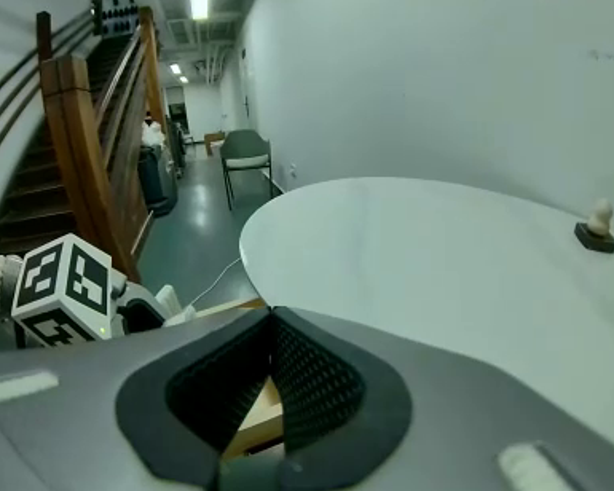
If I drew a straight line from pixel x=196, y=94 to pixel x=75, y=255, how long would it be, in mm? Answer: It comes to 4342mm.
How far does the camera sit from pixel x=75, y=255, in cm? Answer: Its depth is about 15.8cm.
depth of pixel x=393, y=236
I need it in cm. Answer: Around 37.5cm.
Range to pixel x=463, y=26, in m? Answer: Depth: 0.404m.
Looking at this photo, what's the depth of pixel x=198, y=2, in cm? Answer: I'd estimate 144.2cm.
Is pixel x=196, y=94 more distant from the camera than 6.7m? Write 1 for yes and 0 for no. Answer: 0
